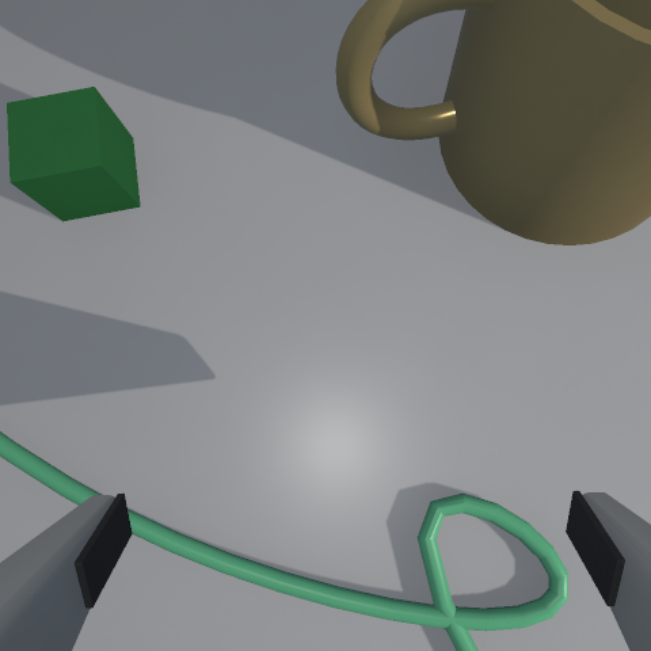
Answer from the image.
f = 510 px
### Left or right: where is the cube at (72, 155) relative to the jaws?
left

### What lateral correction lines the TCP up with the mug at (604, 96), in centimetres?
5.4 right

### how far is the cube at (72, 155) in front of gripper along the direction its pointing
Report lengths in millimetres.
78

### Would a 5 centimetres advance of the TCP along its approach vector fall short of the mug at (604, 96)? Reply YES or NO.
NO

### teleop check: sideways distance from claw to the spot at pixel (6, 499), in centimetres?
11.0 left

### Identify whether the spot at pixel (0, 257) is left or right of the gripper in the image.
left

